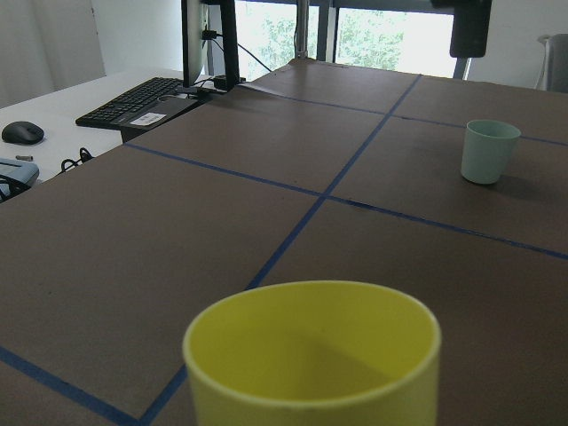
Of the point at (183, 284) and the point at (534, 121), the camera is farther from the point at (534, 121).
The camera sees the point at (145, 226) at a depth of 54.3 cm.
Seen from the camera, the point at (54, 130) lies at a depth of 103.3 cm.
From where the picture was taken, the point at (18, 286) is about 44.4 cm away.
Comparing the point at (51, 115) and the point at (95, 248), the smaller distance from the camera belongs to the point at (95, 248).
